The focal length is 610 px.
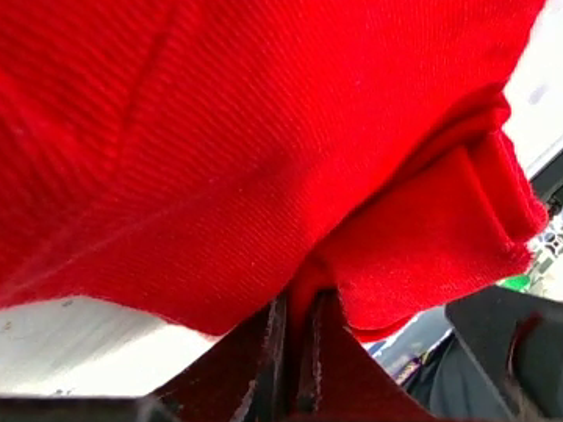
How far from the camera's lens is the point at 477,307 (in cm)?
17.3

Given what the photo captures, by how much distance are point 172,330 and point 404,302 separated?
5.2 centimetres

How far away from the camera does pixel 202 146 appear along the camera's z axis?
84mm

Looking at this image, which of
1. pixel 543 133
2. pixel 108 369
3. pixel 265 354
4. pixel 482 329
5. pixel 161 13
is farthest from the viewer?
pixel 543 133

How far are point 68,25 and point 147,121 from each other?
1.5 centimetres

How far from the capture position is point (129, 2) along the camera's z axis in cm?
6.8

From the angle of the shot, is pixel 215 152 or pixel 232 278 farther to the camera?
pixel 232 278

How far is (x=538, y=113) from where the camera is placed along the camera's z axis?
210 mm

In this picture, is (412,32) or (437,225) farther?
(437,225)

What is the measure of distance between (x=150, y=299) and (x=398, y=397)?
0.159ft

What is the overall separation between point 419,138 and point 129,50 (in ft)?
0.237

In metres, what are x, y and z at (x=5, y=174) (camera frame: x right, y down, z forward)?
(-0.029, -0.004, 0.068)

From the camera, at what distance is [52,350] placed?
4.17 inches

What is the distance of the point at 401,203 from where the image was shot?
0.431 ft

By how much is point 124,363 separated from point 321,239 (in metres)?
0.049

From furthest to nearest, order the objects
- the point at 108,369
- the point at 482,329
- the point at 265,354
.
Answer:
the point at 482,329, the point at 108,369, the point at 265,354

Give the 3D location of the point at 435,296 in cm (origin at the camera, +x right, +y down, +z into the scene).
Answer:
(3.5, 2.0, 13.8)

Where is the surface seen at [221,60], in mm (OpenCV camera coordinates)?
(-7, -19, 78)

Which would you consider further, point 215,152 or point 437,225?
point 437,225

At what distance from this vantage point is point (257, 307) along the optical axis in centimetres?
12.9

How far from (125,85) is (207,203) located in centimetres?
2.7

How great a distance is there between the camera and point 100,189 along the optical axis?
0.076 meters

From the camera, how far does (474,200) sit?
125 mm
